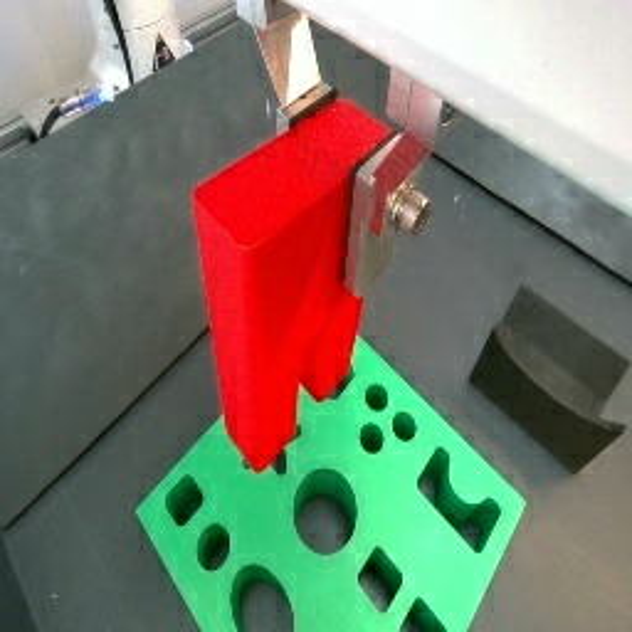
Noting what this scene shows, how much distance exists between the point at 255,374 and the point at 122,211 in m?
0.322

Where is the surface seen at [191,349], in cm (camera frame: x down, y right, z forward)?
(2.6, -13.5, 44.6)

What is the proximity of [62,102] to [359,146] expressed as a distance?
67.0cm

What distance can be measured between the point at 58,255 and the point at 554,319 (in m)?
0.514

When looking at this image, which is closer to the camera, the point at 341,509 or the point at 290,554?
the point at 290,554

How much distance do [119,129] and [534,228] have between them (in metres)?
0.530

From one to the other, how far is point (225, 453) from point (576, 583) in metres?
0.316

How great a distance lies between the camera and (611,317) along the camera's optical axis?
464 millimetres

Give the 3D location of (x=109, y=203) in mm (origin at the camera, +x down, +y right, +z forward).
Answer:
(-87, -201, 389)

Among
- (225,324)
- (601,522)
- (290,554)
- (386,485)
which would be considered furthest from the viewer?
(601,522)

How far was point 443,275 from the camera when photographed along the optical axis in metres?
0.496

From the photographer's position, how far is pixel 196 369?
43.4cm

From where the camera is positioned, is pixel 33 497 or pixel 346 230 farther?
pixel 33 497

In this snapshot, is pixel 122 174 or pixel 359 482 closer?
pixel 359 482

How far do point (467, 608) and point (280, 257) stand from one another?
26.9 centimetres

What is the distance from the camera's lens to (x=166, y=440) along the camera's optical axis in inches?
15.55

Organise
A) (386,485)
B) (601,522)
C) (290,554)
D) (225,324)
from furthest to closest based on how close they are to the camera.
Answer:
(601,522) > (386,485) > (290,554) > (225,324)

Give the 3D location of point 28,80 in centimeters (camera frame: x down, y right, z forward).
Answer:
(-28.7, -44.9, 61.5)

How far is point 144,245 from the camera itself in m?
0.410

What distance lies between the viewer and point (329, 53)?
0.614m

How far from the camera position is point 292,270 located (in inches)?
5.03

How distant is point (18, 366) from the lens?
13.72 inches

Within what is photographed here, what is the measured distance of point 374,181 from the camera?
12.2 centimetres
